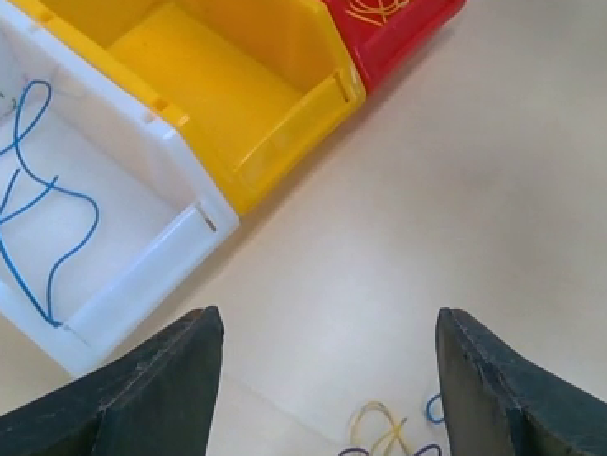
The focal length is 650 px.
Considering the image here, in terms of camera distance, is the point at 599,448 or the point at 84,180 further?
the point at 84,180

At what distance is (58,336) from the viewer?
315 mm

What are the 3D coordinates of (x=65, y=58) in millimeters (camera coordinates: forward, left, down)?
(355, 126, -90)

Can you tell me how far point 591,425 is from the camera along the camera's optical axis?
7.6 cm

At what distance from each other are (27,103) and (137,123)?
0.12 m

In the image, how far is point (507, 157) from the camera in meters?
0.44

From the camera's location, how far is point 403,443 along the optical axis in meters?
0.35

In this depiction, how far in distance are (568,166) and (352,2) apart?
20.0 centimetres

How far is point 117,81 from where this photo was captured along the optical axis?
349 mm

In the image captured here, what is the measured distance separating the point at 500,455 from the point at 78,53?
1.092 feet

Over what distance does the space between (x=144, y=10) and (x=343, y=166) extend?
178mm

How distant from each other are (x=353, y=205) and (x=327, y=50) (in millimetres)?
97

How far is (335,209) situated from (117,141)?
5.33 inches

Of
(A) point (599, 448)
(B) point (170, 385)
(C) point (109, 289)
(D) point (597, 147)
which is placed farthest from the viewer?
(D) point (597, 147)

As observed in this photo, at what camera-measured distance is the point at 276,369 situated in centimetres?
36.2

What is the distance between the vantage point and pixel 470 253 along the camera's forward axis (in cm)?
40.1

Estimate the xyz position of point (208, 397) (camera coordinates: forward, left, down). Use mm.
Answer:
(136, 20, 36)

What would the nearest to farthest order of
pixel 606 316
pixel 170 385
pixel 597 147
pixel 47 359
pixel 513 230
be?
pixel 170 385, pixel 47 359, pixel 606 316, pixel 513 230, pixel 597 147

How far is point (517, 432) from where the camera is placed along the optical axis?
78mm

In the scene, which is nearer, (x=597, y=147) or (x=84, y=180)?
(x=84, y=180)

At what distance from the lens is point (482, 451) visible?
9.9cm

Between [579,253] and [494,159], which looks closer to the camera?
[579,253]

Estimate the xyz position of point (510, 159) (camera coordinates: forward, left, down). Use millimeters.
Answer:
(435, -142, -47)
